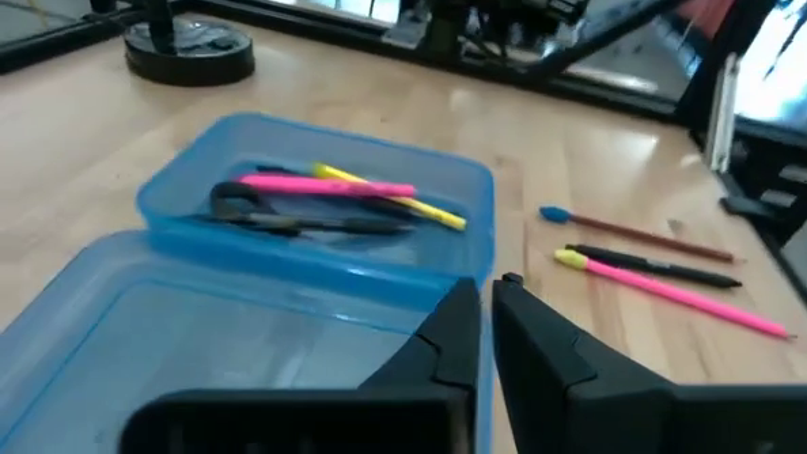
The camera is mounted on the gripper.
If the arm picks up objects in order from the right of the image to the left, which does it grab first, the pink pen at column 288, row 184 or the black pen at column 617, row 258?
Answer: the black pen
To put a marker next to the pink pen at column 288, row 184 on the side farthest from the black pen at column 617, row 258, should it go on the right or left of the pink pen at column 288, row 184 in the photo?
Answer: left
